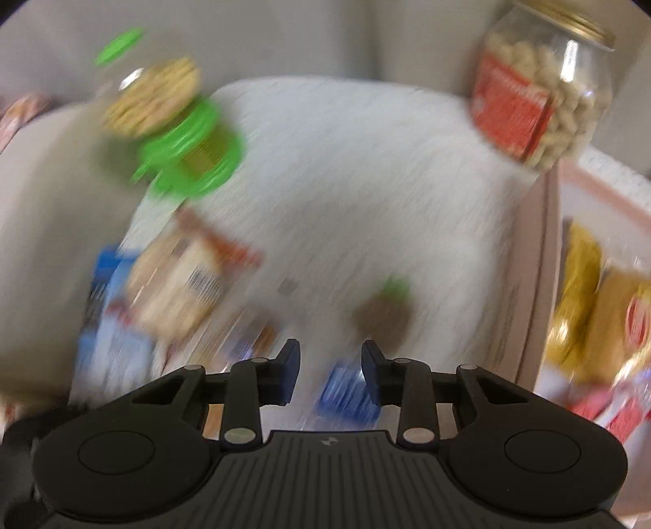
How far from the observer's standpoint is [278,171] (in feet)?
0.793

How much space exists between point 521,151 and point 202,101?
26.6 centimetres

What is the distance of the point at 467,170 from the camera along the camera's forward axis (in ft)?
0.717

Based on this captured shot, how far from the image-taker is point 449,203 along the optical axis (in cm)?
21.1

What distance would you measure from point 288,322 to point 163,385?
4.93 inches

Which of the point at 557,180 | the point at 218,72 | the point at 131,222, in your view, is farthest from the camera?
the point at 218,72

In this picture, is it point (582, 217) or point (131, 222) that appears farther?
point (131, 222)

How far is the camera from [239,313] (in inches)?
8.07

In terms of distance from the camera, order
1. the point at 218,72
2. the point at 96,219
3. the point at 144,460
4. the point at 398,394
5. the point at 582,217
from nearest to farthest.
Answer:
the point at 144,460
the point at 398,394
the point at 582,217
the point at 96,219
the point at 218,72

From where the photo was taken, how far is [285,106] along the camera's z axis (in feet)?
0.893

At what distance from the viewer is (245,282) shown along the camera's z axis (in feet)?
0.695

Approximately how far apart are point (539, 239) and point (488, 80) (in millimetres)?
147

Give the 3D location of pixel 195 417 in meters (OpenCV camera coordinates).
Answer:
(-0.034, 0.035, 0.068)

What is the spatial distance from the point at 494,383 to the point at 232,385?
0.074 meters

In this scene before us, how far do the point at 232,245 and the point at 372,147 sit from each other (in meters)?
0.138

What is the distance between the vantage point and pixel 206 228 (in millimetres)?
221

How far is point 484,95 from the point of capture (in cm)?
20.0

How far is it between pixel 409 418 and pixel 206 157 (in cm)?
24.0

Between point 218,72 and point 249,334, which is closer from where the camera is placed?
point 249,334

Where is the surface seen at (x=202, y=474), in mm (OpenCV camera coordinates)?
(-23, 36, 45)

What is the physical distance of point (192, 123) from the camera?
20.0 cm

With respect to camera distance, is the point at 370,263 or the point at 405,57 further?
the point at 405,57

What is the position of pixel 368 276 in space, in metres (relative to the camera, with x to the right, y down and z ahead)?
(0.027, -0.002, 0.201)
